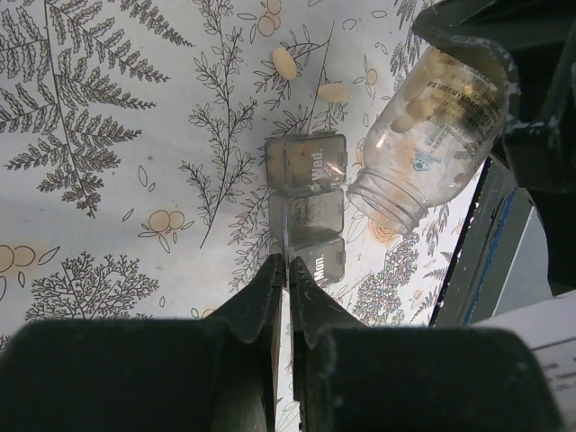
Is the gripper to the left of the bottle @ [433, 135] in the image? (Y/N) Y
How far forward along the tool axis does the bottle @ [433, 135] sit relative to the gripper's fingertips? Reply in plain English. 1.5 inches from the fingertips.
